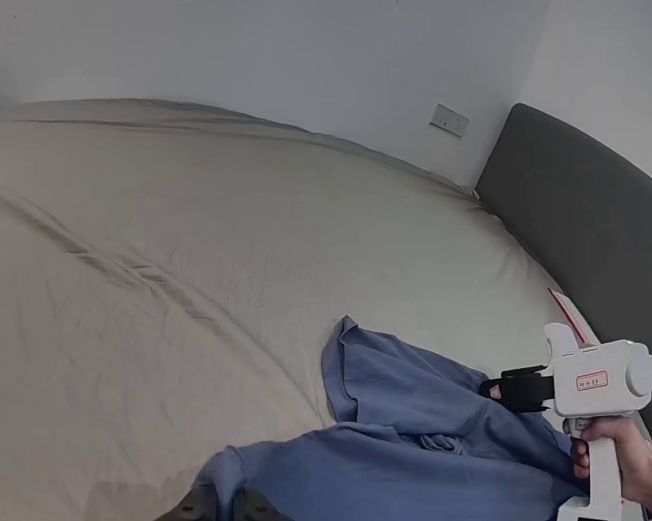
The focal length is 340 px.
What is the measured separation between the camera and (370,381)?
0.331 m

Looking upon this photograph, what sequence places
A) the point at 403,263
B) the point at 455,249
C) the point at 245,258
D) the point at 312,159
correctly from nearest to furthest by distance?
1. the point at 245,258
2. the point at 403,263
3. the point at 455,249
4. the point at 312,159

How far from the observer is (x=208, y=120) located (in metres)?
1.010

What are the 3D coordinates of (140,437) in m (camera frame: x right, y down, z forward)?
(-0.136, 0.132, 0.204)

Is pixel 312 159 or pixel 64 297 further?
pixel 312 159

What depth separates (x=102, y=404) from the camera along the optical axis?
0.692 feet

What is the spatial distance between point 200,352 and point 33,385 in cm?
15.9

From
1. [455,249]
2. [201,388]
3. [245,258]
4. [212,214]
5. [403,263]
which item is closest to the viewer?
[201,388]

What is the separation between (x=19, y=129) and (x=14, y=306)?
789mm

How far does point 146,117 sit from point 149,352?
0.903 meters

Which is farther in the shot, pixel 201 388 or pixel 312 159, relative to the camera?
pixel 312 159

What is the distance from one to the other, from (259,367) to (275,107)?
3.796 feet

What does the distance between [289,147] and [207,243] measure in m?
0.637

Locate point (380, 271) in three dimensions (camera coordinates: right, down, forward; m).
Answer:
(0.088, 0.016, 0.557)

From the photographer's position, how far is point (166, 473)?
190 mm

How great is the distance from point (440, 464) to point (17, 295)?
45.6cm

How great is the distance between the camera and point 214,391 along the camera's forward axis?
0.266m

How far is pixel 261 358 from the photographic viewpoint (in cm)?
31.8

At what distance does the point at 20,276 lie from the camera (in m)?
0.278

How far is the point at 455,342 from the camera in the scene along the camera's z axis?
1.583ft

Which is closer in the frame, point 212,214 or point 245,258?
point 245,258

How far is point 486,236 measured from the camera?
40.87 inches

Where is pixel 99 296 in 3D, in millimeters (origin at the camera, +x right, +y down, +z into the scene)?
(-235, 29, 301)
